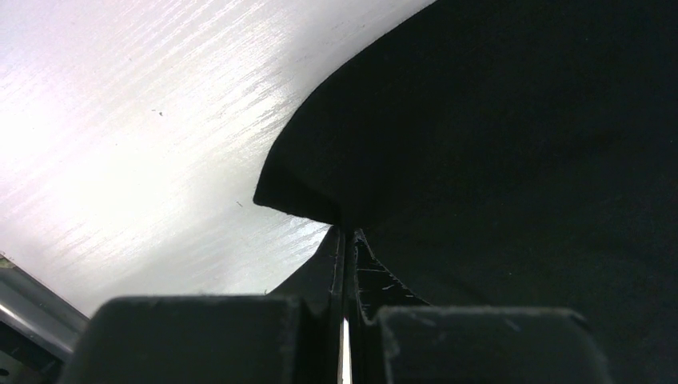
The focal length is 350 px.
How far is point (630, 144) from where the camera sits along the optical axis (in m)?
0.135

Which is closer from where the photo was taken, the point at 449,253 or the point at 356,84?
the point at 356,84

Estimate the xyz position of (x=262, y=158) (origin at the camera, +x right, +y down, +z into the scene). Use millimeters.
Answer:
(-33, -14, 139)

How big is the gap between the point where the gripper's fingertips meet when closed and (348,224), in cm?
0.6

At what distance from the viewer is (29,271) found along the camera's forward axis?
0.163 meters

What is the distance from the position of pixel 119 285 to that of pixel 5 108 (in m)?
0.089

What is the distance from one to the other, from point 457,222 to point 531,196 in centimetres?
3.2

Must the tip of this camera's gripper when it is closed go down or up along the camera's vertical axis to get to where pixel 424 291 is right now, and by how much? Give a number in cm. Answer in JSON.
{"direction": "down", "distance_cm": 3.0}

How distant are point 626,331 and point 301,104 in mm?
207

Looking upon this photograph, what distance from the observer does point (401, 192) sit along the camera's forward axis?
14.5cm

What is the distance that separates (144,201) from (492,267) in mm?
160

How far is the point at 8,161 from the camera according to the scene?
137 millimetres

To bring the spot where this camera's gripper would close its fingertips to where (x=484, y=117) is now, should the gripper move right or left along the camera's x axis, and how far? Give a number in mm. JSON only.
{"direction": "right", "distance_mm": 53}

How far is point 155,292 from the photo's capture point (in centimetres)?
17.1

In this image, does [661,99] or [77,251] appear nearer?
[661,99]

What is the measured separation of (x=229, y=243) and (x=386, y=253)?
7.2 cm

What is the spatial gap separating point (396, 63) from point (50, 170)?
14.4cm

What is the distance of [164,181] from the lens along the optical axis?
14.3cm

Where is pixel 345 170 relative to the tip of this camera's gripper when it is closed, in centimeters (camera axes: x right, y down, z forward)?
(0.0, -2.8, -0.9)

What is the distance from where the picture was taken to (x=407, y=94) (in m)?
0.126

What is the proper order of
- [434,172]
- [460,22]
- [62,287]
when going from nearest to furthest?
[460,22]
[434,172]
[62,287]

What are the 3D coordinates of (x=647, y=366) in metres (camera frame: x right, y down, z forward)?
(0.174, 0.101, 0.197)

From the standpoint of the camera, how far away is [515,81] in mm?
124

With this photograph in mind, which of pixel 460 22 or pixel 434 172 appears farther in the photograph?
pixel 434 172

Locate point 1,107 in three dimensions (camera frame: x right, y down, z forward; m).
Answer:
(-0.127, -0.031, 0.127)

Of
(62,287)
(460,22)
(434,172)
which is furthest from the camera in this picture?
(62,287)

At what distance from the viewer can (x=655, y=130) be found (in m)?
0.133
